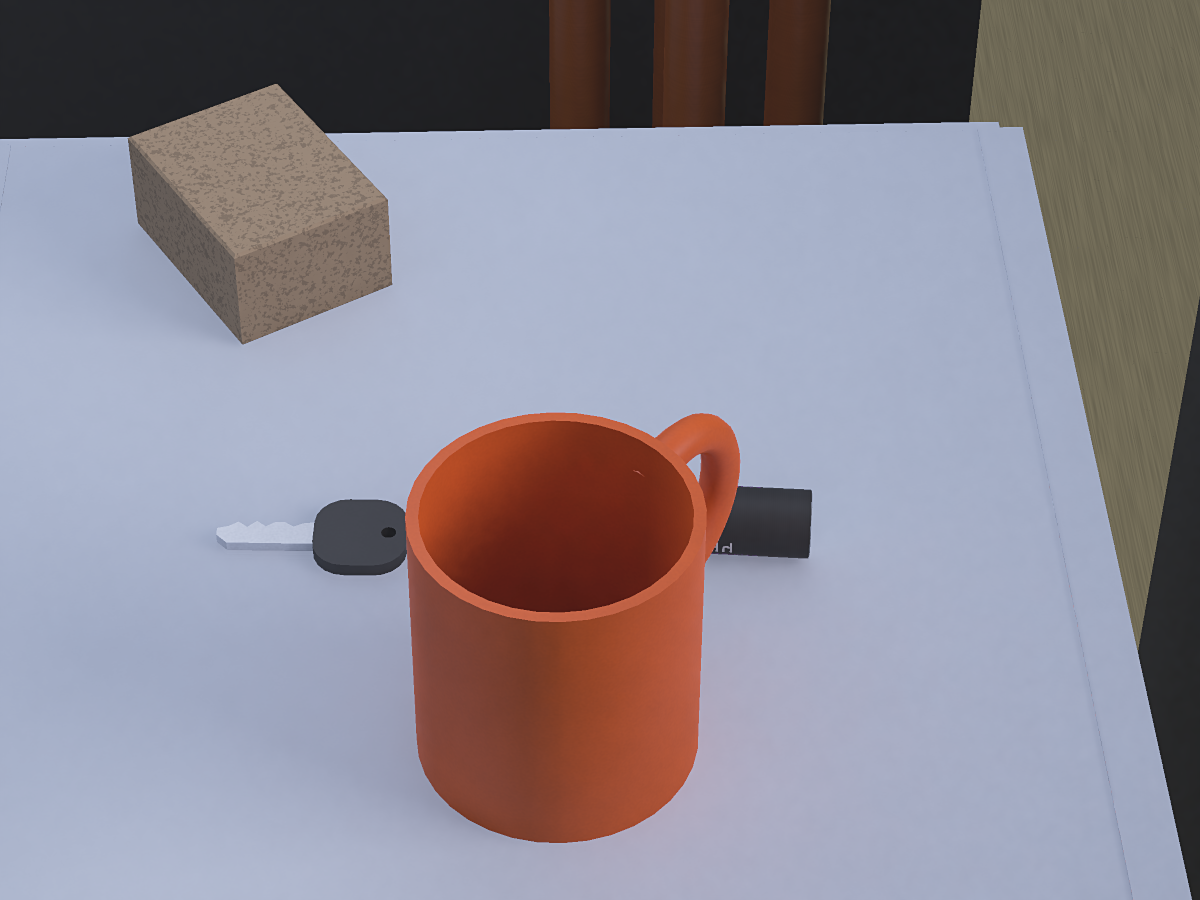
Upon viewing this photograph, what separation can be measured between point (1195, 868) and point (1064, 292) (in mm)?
1026

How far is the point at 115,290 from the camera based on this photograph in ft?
3.016

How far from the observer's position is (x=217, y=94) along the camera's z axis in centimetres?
158.6

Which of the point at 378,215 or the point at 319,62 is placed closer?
the point at 378,215

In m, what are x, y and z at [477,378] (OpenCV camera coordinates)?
(-0.034, -0.020, 0.892)

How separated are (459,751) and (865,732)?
0.107 metres

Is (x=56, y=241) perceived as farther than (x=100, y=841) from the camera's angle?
Yes

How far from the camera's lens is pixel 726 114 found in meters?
1.602

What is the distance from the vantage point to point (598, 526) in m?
0.787

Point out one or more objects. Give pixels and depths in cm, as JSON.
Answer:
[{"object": "mug", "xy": [574, 681], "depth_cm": 72.9}, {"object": "box", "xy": [261, 212], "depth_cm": 89.3}]

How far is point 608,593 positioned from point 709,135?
22.1cm

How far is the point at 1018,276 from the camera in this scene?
92.5 cm

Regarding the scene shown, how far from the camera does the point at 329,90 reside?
5.204ft

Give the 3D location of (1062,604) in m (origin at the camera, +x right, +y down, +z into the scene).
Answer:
(0.121, 0.040, 0.828)

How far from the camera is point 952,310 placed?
0.914 m

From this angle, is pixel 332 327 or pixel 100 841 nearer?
pixel 100 841

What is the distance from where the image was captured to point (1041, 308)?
36.00 inches

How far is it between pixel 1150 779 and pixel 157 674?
25.1 cm
